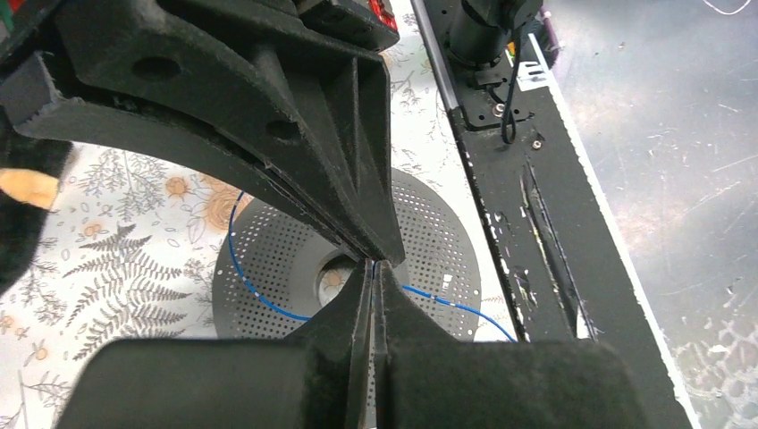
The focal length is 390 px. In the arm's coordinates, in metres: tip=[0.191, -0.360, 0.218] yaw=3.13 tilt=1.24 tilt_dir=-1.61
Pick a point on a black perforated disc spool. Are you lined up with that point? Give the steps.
Black perforated disc spool: pixel (285, 254)
Going straight down, the gripper lands at: (375, 266)
Gap right in the picture ≈ -0.058 m
Gap up in the picture ≈ 0.042 m
Picture right, in the arm's axes = (cos(yaw), sin(yaw)) = (cos(3.13), sin(3.13)) = (-1.000, 0.012)
Picture up, in the arm's axes = (-sin(yaw), cos(yaw)) = (-0.012, -1.000)
Move = gap right × picture right + gap up × picture up = -0.058 × (-1.000, 0.012) + 0.042 × (-0.012, -1.000) = (0.057, -0.043) m
New position = tip + move = (0.191, -0.360) + (0.057, -0.043) = (0.248, -0.403) m
Length of the move = √(0.057² + (-0.043)²) = 0.071 m
Lined up (within 0.02 m)? 0.071 ≥ 0.02, so no
